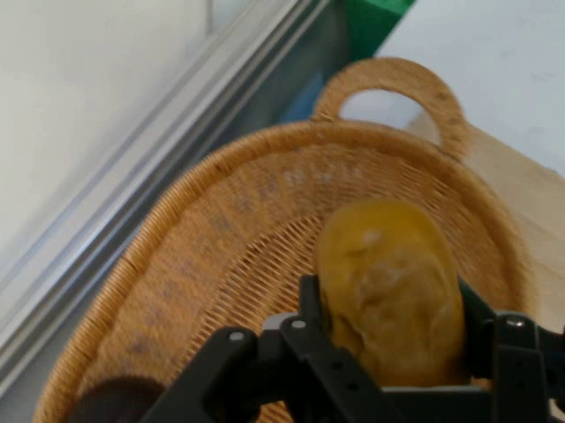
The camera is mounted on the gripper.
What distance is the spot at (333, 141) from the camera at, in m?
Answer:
0.392 m
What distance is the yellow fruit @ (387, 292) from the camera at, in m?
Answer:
0.148 m
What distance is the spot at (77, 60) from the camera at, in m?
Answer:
0.472 m
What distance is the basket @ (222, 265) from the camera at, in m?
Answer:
0.426 m
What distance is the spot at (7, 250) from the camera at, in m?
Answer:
0.511 m
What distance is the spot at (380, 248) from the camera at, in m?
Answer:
0.152 m
